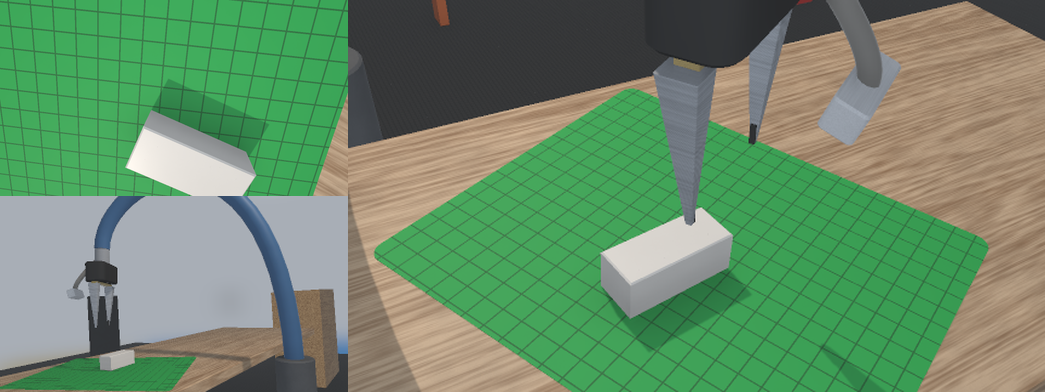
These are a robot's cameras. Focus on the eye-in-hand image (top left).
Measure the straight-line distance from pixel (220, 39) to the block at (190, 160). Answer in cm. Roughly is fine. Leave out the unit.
10
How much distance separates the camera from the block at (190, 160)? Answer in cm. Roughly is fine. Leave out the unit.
18
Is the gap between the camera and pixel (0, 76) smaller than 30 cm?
Yes
